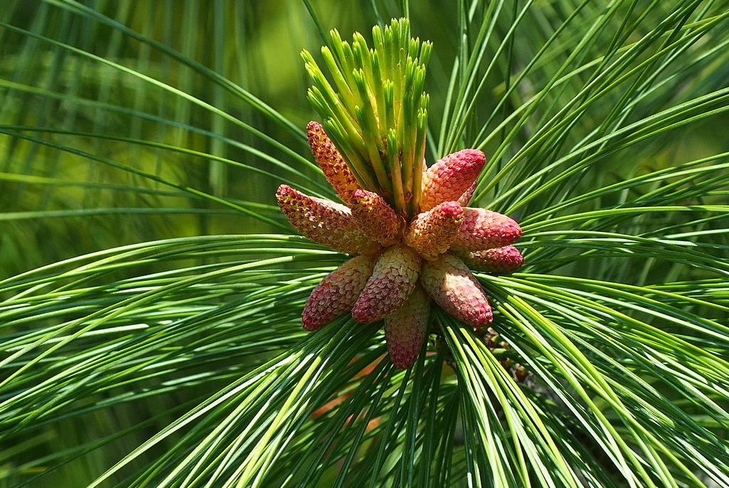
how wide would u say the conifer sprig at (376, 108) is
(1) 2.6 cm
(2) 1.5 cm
(1) 2.6 cm
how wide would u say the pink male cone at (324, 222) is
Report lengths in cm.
1.1 cm
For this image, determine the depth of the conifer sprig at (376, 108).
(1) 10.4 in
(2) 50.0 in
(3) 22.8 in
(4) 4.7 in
(1) 10.4 in
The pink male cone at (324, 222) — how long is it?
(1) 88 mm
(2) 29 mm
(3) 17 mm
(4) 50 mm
(2) 29 mm
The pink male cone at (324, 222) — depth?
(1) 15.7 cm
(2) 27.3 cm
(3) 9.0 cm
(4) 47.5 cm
(2) 27.3 cm
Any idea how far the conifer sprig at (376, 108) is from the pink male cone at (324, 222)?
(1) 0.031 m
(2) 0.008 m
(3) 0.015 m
(1) 0.031 m
